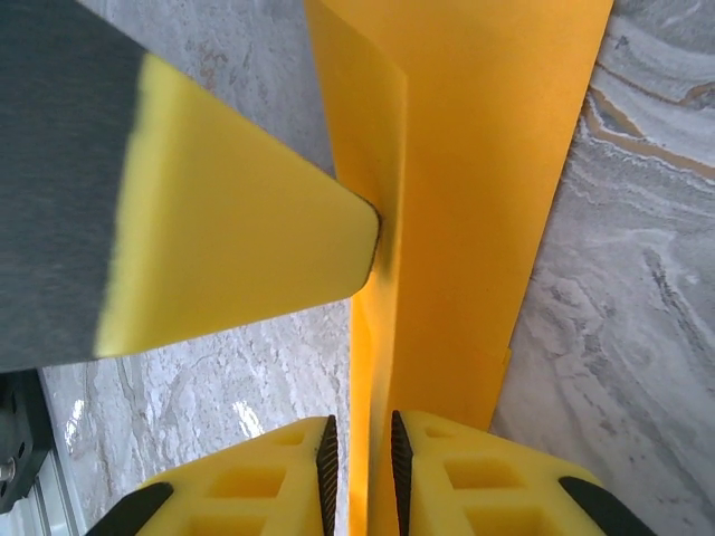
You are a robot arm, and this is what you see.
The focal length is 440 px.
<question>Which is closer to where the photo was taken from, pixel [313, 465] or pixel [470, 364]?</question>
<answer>pixel [313, 465]</answer>
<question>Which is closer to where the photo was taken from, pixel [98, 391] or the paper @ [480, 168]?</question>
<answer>the paper @ [480, 168]</answer>
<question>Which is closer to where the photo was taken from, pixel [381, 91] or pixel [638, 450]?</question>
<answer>pixel [638, 450]</answer>
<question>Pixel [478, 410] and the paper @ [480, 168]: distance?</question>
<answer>0.057 m</answer>
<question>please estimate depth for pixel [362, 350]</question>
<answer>0.119 m</answer>
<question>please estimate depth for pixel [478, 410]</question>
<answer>0.100 m</answer>
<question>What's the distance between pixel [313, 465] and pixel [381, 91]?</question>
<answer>0.095 m</answer>
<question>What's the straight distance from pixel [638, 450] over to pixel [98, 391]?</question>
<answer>0.236 m</answer>
